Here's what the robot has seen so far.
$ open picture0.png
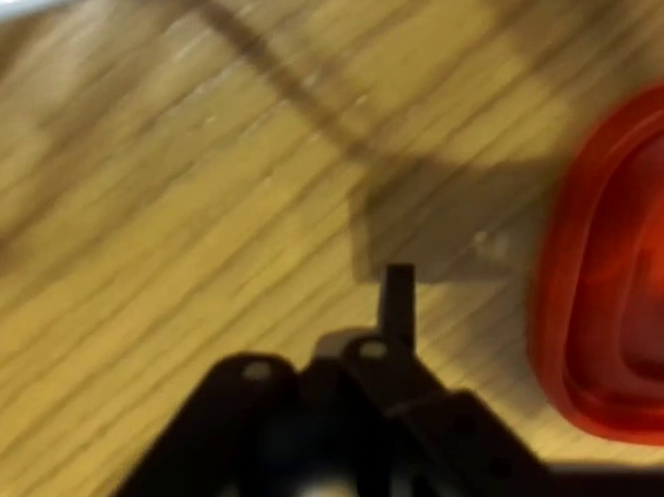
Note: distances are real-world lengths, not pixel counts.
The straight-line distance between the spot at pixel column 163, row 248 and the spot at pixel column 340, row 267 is 4.5 centimeters.
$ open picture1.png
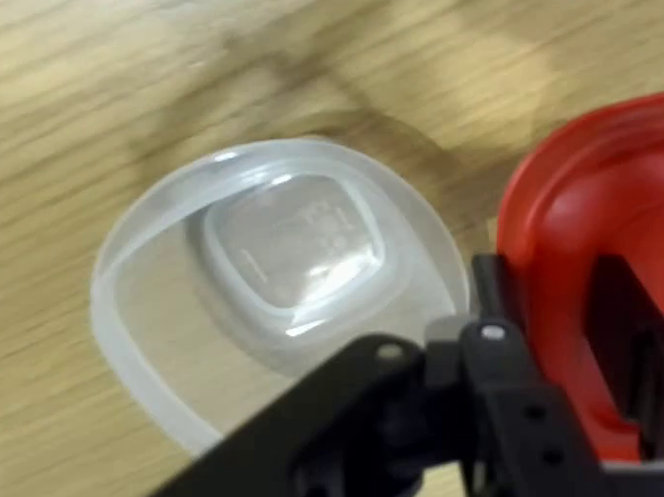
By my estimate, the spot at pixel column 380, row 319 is 31.8 centimeters from the camera.
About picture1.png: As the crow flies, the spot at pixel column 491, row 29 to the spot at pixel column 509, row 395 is 19.9 centimeters.
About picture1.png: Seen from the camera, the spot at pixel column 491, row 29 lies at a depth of 26.6 centimeters.
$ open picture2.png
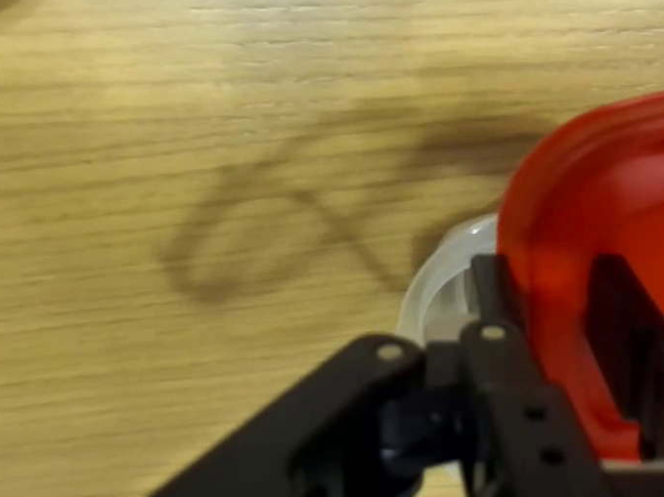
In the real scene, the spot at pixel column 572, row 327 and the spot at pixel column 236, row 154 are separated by 18.4 centimeters, point to point.
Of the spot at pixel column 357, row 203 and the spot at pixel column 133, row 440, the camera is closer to the spot at pixel column 357, row 203.
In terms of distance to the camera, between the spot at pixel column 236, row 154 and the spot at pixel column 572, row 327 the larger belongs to the spot at pixel column 236, row 154.
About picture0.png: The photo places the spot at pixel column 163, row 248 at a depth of 18.6 centimeters.
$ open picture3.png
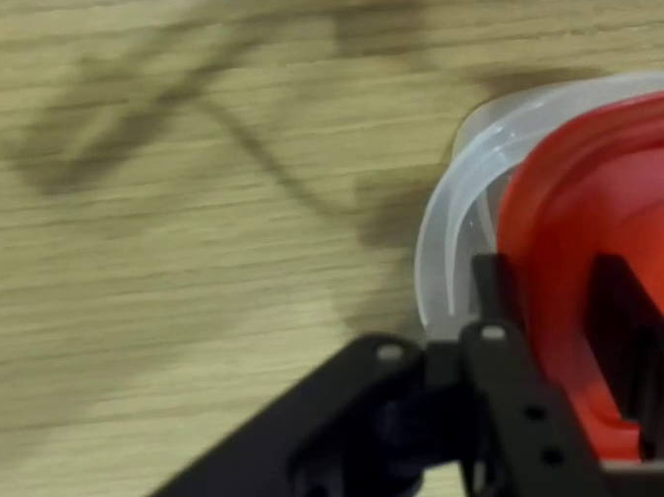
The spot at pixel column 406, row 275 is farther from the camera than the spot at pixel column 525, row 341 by 16.9 centimeters.
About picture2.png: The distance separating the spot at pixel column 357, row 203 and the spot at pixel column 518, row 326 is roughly 19.4 centimeters.
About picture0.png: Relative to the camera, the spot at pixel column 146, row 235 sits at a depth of 18.4 centimeters.
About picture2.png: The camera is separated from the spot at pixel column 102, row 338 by 35.2 centimeters.
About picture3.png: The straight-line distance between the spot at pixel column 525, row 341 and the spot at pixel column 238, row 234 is 17.4 centimeters.
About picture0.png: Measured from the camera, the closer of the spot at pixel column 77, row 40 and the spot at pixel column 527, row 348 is the spot at pixel column 77, row 40.
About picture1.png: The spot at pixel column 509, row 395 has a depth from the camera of 10.0 centimeters.
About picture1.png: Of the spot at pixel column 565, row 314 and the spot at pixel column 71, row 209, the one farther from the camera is the spot at pixel column 71, row 209.
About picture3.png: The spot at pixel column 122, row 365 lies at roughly 31.5 centimeters from the camera.
